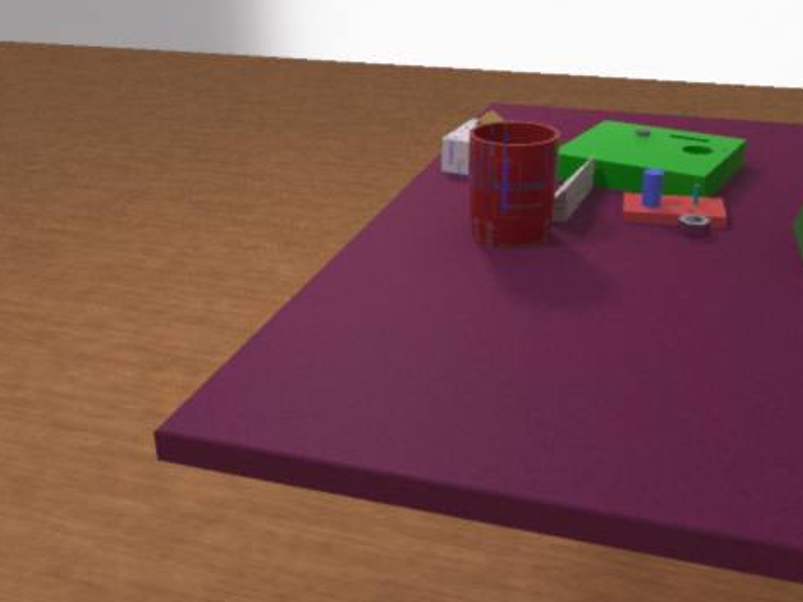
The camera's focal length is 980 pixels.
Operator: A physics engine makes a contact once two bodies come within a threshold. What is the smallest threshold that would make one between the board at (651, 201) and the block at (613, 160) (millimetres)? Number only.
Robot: 11
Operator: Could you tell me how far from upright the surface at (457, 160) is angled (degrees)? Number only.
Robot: 0
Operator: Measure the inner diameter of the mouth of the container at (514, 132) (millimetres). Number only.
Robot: 91
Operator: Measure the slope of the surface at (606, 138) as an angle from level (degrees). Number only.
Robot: 0
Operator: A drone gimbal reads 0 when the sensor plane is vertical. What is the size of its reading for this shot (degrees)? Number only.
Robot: 25
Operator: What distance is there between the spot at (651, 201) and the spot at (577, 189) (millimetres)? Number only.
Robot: 91
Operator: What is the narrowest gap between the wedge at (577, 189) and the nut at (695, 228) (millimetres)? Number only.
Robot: 130
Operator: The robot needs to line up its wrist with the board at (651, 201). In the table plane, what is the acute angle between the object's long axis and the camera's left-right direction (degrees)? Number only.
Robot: 12
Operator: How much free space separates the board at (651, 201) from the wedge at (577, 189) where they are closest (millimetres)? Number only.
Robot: 50
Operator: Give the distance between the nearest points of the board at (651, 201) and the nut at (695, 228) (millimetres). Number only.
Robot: 8
